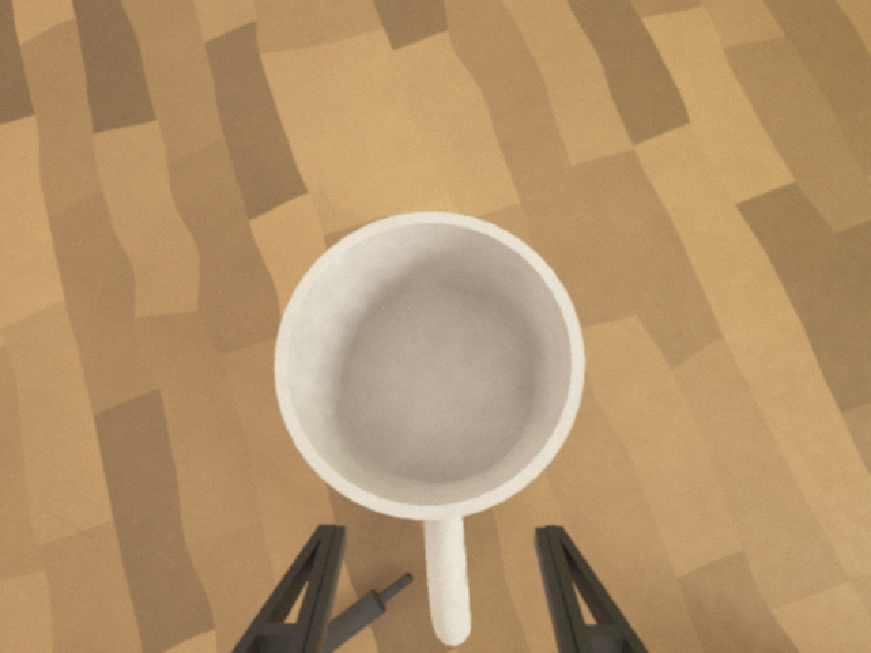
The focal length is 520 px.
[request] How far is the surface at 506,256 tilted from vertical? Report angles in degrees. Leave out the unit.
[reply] 0
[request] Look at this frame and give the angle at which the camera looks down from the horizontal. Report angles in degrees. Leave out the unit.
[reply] 78
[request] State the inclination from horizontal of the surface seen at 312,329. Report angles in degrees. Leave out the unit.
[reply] 90
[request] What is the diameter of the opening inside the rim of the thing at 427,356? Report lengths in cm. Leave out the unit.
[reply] 7.4
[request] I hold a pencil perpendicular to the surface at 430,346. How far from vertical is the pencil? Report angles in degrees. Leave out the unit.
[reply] 0
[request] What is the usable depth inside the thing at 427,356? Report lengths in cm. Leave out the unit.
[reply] 6.5
